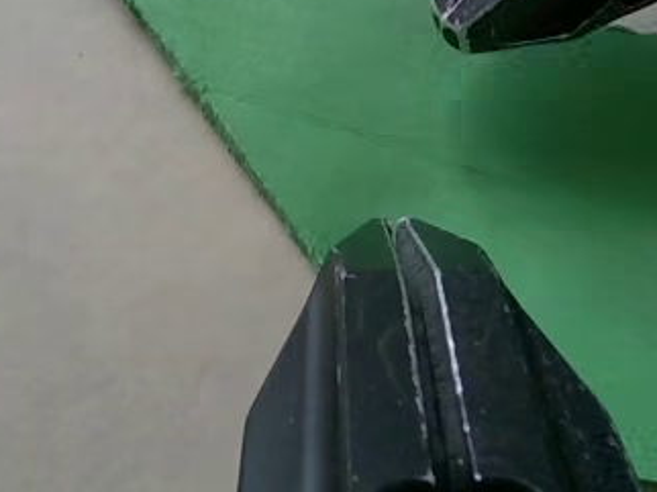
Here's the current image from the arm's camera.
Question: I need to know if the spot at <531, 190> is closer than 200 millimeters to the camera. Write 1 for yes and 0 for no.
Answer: 1

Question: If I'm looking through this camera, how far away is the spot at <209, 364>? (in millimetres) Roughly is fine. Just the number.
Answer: 95

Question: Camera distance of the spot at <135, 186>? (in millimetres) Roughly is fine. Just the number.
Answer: 103

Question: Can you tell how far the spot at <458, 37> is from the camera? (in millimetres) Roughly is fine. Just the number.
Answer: 113

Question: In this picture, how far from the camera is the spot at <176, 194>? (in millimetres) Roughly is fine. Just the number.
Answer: 104

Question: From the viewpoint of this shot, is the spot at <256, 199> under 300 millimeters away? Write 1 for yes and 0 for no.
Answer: 1

